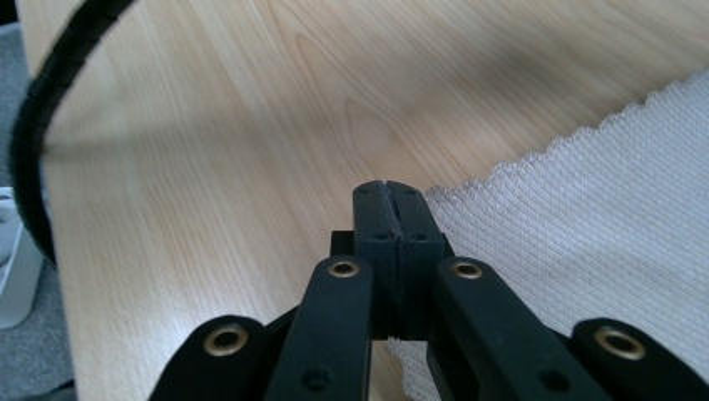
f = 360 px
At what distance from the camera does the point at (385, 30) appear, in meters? 0.215 m.
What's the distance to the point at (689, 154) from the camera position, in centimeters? 15.0 cm.
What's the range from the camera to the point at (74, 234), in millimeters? 145 mm.
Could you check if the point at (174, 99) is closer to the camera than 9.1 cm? No.
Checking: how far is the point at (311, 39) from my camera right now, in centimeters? 21.0 cm.
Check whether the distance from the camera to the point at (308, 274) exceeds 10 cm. Yes.
